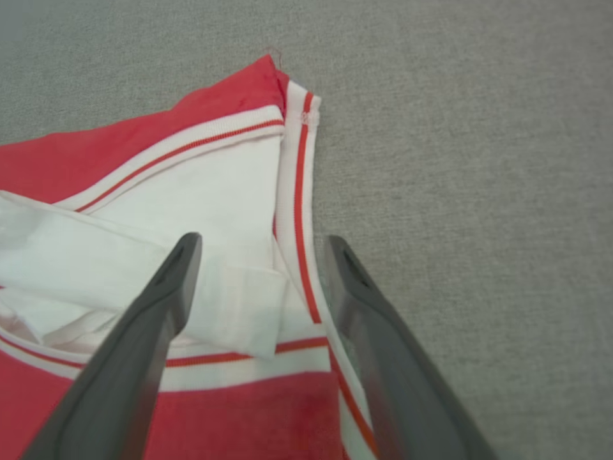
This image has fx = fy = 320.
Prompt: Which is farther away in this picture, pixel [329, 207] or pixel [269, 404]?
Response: pixel [329, 207]

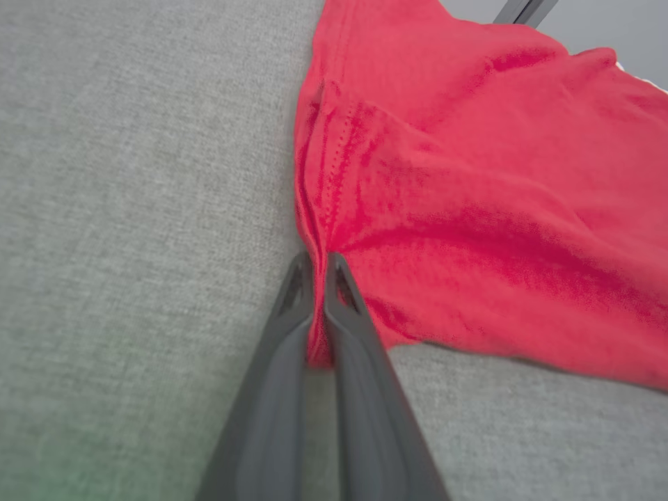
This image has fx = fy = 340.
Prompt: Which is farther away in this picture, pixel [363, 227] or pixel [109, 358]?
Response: pixel [363, 227]

